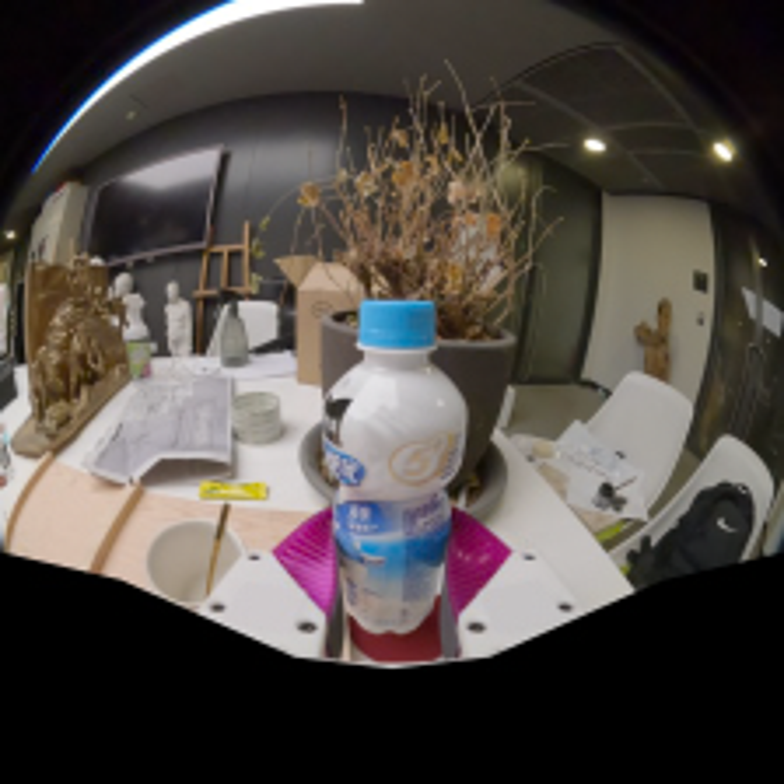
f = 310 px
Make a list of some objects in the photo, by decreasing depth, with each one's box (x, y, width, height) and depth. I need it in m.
1. white figurine: [164, 280, 28, 77], 1.744 m
2. white chair: [206, 301, 74, 56], 1.569 m
3. gray glass bottle: [220, 301, 28, 67], 0.715 m
4. cardboard box: [276, 256, 88, 129], 0.601 m
5. white cup: [231, 392, 53, 52], 0.420 m
6. yellow packet: [200, 480, 70, 20], 0.310 m
7. white cup: [147, 522, 98, 87], 0.170 m

